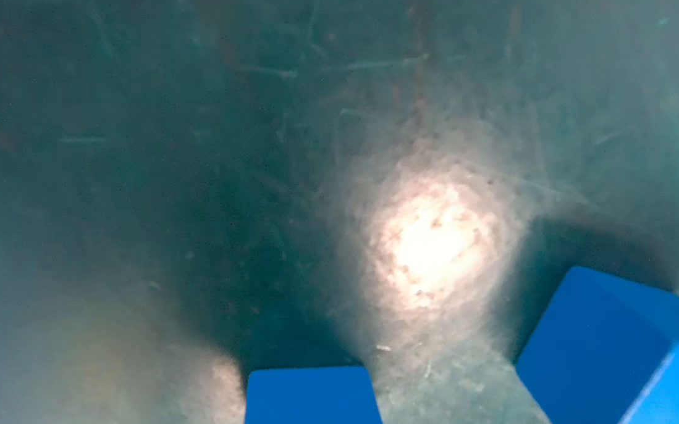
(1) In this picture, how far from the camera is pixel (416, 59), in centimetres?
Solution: 8.1 centimetres, roughly.
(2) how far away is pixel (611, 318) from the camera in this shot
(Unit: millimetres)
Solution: I'd say 89 millimetres.
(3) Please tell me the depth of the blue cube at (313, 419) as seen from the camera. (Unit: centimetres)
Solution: Close to 8.7 centimetres.
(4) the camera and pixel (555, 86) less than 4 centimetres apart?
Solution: Nope.
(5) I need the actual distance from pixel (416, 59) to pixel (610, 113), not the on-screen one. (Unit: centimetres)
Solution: About 4.1 centimetres apart.
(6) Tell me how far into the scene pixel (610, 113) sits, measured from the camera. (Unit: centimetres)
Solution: Looks like 8.8 centimetres.
